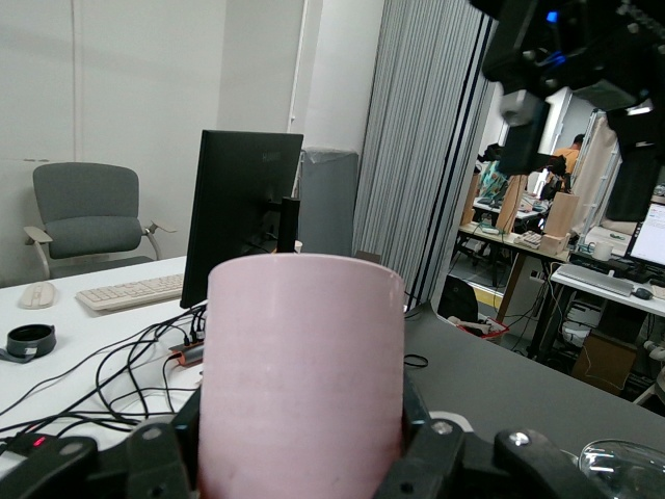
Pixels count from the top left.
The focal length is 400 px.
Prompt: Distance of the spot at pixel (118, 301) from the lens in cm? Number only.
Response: 95

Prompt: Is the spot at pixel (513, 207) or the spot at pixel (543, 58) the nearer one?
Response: spot at pixel (543, 58)

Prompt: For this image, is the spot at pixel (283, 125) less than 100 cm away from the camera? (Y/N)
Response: N

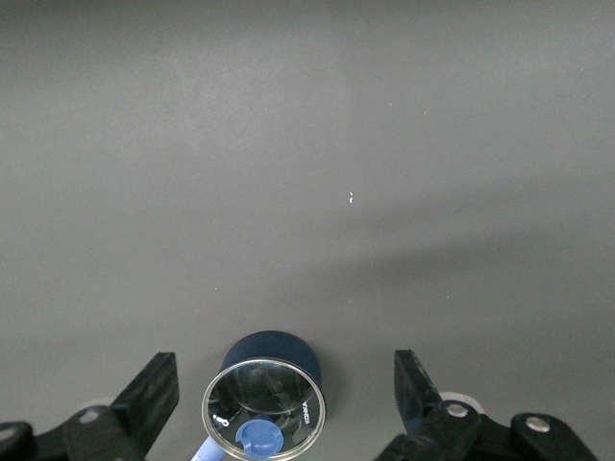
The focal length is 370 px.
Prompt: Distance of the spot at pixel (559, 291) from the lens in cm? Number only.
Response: 56

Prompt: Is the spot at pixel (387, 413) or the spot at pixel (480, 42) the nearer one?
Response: spot at pixel (480, 42)

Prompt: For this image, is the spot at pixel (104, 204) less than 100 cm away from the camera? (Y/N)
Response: Y

